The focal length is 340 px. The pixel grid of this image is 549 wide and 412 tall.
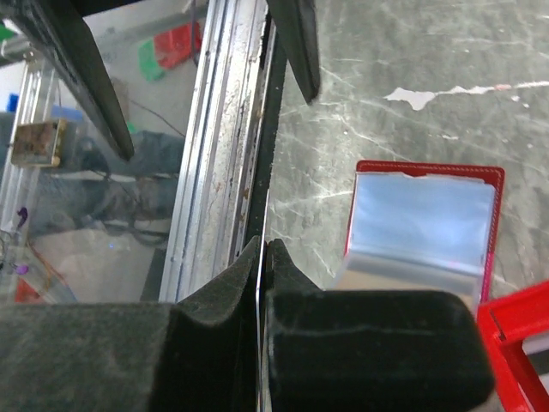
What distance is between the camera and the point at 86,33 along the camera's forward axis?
4.39 inches

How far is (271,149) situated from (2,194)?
1.924ft

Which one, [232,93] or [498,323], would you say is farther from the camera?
[232,93]

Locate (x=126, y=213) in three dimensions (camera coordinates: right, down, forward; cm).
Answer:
(-21.1, 1.3, 45.9)

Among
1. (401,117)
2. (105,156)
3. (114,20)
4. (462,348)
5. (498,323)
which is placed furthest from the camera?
(114,20)

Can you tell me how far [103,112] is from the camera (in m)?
0.116

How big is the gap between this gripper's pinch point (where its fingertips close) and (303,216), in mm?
157

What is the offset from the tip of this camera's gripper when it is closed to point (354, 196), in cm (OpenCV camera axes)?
(6.3, -2.2, 12.4)

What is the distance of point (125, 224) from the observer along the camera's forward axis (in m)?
0.459

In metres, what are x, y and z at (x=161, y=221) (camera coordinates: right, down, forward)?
(-0.149, 0.023, 0.421)

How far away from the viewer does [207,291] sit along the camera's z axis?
0.292 ft

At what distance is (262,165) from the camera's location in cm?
34.7

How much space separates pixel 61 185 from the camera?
55.1cm

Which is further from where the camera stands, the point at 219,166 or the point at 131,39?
the point at 131,39

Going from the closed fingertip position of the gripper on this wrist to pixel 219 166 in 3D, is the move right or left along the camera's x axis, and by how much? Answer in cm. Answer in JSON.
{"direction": "left", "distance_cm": 6.3}

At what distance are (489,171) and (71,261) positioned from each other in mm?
556

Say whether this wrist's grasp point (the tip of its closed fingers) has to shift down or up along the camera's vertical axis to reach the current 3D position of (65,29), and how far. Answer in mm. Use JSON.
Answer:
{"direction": "up", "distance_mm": 72}

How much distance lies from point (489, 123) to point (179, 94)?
1.149 feet

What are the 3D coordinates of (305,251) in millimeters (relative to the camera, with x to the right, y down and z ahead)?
(22, 43, 298)

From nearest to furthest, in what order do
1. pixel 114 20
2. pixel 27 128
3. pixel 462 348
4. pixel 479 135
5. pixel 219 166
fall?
1. pixel 462 348
2. pixel 479 135
3. pixel 219 166
4. pixel 114 20
5. pixel 27 128

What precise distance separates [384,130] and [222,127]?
0.579 feet

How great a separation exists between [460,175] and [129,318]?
24.9 cm

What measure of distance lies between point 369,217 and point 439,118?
93 millimetres

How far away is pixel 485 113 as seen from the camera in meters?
0.242

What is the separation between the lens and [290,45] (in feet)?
0.426

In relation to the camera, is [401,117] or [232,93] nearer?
[401,117]

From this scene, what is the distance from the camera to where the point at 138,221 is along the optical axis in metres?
0.445
